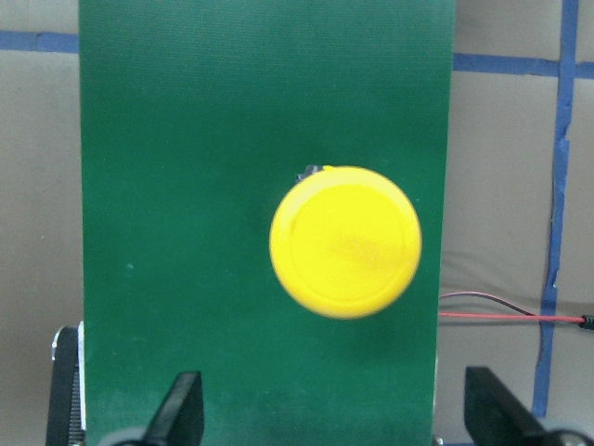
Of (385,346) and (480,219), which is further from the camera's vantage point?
(480,219)

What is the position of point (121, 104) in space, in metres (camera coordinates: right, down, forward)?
(-0.071, -0.045, 0.167)

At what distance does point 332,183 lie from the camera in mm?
135

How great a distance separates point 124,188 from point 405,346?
0.436ft

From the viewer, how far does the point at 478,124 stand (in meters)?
0.250

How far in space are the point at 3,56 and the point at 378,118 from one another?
206 mm

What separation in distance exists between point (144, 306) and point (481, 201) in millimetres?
194

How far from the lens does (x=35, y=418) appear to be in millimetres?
249

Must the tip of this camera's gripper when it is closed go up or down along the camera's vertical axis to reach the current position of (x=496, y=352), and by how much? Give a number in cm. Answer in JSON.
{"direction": "down", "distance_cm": 2.1}

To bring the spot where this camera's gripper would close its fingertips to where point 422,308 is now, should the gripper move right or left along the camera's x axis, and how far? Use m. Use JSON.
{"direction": "right", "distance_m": 0.040}

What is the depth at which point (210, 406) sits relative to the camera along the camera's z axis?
0.182 metres

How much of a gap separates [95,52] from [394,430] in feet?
0.650

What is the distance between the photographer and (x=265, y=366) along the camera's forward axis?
0.596 ft

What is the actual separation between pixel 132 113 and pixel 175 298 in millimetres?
76

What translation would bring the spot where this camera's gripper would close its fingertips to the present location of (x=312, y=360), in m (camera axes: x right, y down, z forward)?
(-0.007, 0.000, 0.023)

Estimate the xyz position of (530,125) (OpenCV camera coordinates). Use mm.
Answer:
(134, -55, 252)

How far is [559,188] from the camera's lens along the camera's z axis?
0.841ft

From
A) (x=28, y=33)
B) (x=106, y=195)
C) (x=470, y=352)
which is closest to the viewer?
(x=106, y=195)

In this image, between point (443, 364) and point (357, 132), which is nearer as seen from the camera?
point (357, 132)

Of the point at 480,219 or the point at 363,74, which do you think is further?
the point at 480,219

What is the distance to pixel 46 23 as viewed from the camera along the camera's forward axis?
23.1cm

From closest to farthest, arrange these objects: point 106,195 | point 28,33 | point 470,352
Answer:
point 106,195 < point 28,33 < point 470,352

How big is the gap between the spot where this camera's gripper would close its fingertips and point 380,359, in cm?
3.3

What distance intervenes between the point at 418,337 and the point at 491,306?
102 mm

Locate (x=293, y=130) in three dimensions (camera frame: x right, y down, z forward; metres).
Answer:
(-0.004, -0.036, 0.173)

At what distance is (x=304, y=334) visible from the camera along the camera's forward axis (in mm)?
181

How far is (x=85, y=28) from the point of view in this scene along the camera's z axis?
16.3 cm
